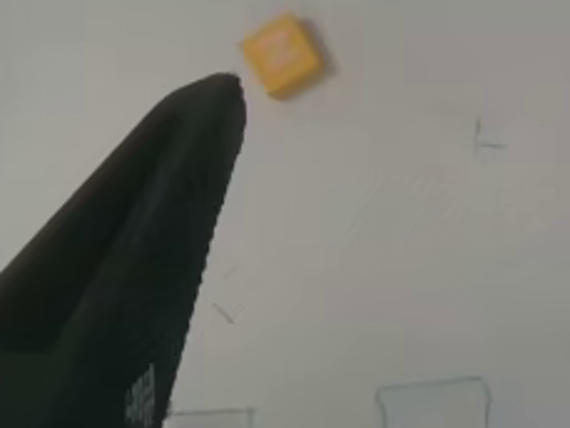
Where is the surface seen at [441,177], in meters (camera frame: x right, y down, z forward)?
(0.074, -0.017, 0.375)

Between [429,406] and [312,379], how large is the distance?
55 millimetres

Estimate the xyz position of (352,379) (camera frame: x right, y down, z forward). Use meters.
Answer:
(0.033, 0.076, 0.382)

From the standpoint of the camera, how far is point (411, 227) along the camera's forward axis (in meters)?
0.378

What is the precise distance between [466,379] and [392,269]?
61 millimetres

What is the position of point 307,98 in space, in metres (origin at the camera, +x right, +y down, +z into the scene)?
(0.012, -0.056, 0.394)

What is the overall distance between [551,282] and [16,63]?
282mm

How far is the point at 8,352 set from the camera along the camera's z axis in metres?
0.092

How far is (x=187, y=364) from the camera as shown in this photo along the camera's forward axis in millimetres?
403

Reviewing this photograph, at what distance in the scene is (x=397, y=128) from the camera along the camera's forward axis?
15.04 inches

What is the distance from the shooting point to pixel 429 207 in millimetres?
376

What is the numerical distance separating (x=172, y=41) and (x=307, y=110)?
0.076 m

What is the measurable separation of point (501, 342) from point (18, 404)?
0.307 m

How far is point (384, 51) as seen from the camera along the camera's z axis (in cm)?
38.5

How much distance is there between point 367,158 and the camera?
0.385 m

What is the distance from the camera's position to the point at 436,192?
37.6 centimetres

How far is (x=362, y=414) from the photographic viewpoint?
38.0 cm
